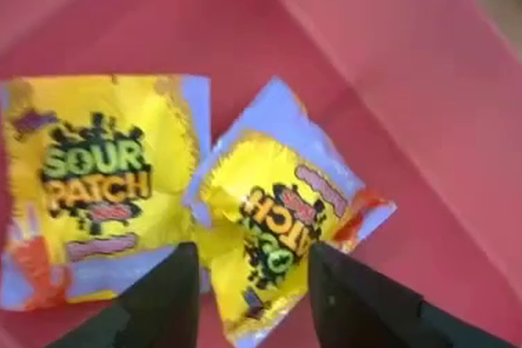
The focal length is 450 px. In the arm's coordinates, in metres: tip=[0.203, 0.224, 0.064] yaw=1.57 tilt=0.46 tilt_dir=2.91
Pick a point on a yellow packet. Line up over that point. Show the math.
Yellow packet: at (274, 229)
Going straight down, the gripper lands at: (229, 252)
Error right in the picture ≈ 0.015 m
Error up in the picture ≈ 0.008 m
Picture right, in the arm's axes = (cos(yaw), sin(yaw)) = (cos(1.57), sin(1.57)) = (0.001, 1.000)
Picture up, in the arm's axes = (-sin(yaw), cos(yaw)) = (-1.000, 0.001)
Move = error right × picture right + error up × picture up = 0.015 × (0.001, 1.000) + 0.008 × (-1.000, 0.001) = (-0.008, 0.015) m
Goal = tip + move = (0.203, 0.224) + (-0.008, 0.015) = (0.195, 0.239) m
Distance to move = √((-0.008)² + 0.015²) = 0.017 m
Lined up before moving (within 0.02 m)? 0.017 < 0.02, so yes
